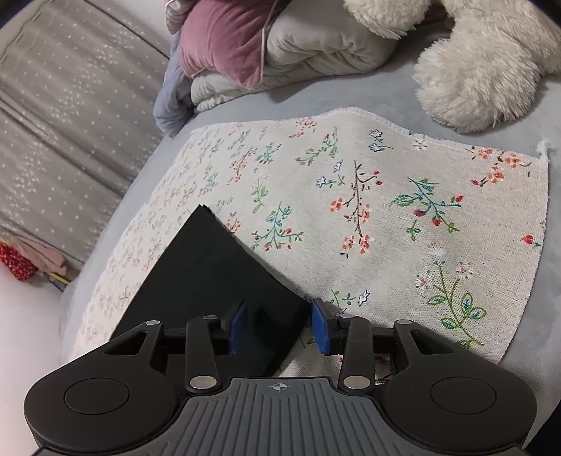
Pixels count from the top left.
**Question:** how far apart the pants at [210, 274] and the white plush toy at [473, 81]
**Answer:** Roughly 23.2 cm.

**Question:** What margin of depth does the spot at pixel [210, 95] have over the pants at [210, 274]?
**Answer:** Roughly 36.5 cm.

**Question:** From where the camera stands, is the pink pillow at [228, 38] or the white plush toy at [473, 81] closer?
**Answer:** The white plush toy.

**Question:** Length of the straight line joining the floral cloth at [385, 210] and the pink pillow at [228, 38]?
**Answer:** Roughly 29.8 cm.

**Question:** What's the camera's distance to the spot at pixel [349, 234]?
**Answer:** Roughly 14.2 cm.

